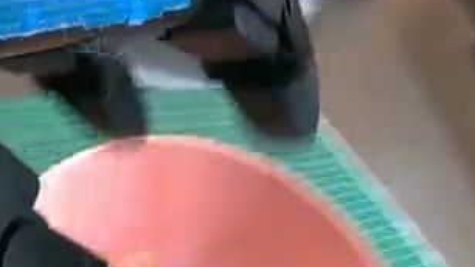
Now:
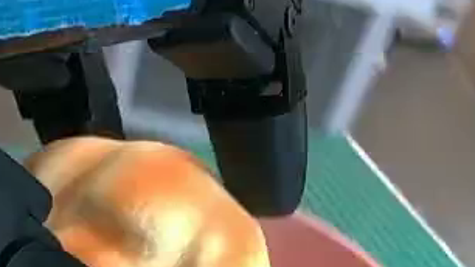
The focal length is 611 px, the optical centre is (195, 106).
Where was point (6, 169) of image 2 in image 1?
on the gripper
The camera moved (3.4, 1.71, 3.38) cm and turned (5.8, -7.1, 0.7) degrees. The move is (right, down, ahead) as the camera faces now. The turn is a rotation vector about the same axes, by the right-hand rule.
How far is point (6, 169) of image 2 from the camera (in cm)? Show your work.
Same point in image 1: it moves with the camera, so can't triangulate
Depth: about 10.5 cm
